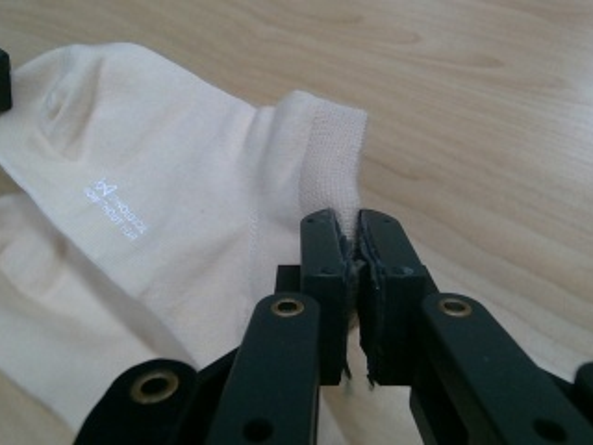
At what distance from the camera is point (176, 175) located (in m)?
0.133

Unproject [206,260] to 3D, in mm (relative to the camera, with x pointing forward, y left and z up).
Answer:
(112, 25, -10)

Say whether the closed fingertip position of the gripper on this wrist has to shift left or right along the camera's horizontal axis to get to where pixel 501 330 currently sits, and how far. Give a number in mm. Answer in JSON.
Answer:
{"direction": "right", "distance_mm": 20}

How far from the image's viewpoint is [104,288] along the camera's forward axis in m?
0.171

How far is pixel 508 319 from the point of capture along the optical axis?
15.1 centimetres

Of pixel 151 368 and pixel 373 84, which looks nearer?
pixel 151 368

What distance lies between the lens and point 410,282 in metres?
0.076

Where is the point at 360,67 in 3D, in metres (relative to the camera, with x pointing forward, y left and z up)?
(0.234, -0.038, 0.091)

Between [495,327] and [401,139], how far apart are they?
0.496 ft

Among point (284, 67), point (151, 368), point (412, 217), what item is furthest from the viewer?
point (284, 67)

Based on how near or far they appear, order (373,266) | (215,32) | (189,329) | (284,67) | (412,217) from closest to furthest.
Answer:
(373,266) → (189,329) → (412,217) → (284,67) → (215,32)

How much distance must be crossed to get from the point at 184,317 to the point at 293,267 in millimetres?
38

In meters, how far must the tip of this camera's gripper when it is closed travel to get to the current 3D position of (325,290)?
0.035

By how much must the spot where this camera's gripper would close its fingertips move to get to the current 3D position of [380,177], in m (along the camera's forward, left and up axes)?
(0.081, -0.027, 0.030)

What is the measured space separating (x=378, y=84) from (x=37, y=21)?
10.64 inches

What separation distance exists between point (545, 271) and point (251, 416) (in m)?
0.151

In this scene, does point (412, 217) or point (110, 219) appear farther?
point (412, 217)

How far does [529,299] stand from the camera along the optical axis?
0.502 ft

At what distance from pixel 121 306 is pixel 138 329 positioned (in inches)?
0.48

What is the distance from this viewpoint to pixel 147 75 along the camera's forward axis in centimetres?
15.9

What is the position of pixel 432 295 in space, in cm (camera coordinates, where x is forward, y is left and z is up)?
(7.5, -2.6, -1.4)

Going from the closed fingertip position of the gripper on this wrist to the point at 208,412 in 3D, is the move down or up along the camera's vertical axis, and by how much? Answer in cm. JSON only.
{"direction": "down", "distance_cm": 2.0}

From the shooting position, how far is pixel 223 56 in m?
0.259

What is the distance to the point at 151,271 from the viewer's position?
111mm

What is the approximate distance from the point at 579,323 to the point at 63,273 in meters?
0.212

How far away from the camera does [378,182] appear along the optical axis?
0.628 feet
